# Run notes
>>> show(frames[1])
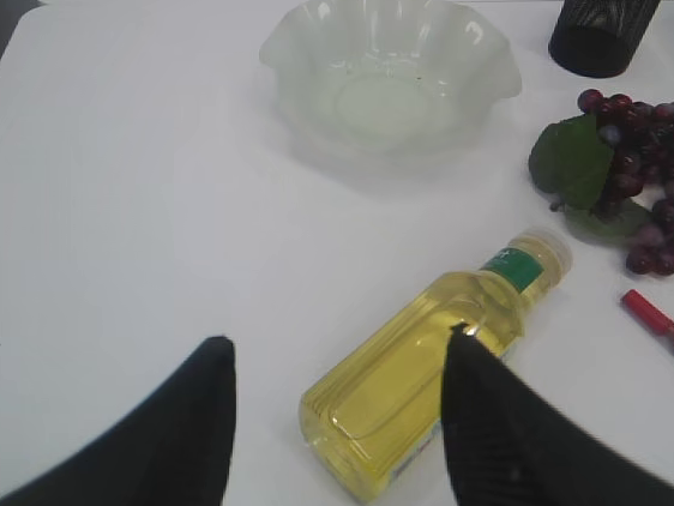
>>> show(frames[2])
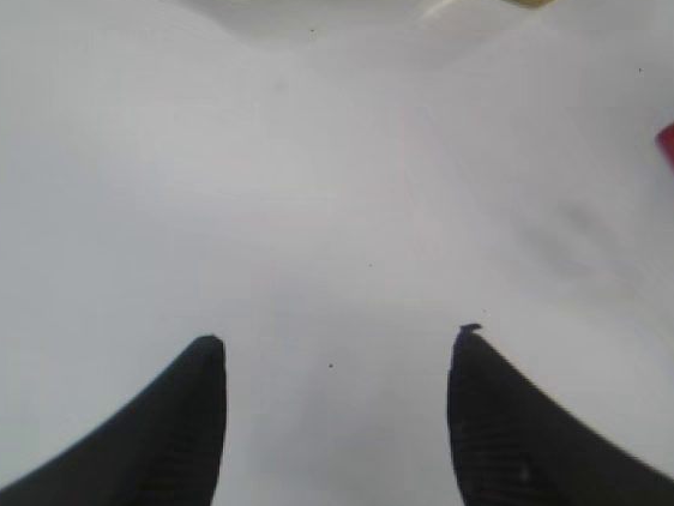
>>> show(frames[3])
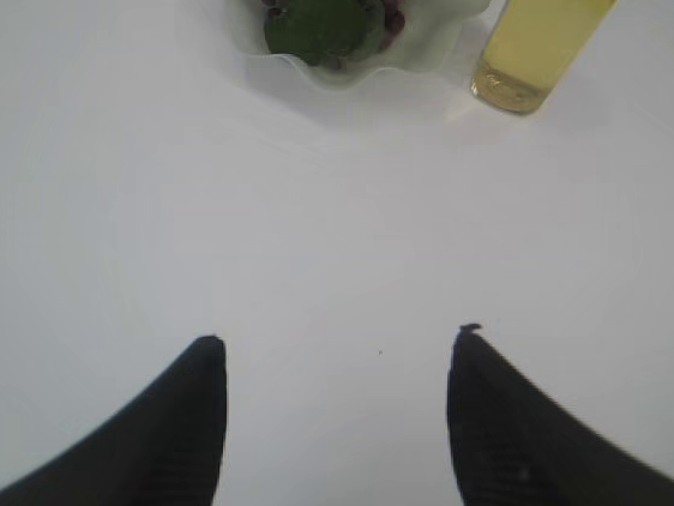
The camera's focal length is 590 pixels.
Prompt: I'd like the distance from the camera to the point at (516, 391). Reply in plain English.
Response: Its depth is about 3.8 inches.

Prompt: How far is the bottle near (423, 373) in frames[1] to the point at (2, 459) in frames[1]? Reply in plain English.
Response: I'd say 9.8 inches.

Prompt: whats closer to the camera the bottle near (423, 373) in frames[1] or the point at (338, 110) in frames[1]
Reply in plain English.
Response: Should be the bottle near (423, 373) in frames[1].

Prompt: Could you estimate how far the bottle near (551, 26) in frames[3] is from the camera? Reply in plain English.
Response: Close to 14.9 inches.

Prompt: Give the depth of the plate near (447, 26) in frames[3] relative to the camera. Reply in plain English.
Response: Estimated at 17.2 inches.

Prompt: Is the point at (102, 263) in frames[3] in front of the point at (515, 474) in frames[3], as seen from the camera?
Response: No.

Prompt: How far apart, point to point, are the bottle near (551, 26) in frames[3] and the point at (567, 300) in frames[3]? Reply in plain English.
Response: It comes to 7.3 inches.

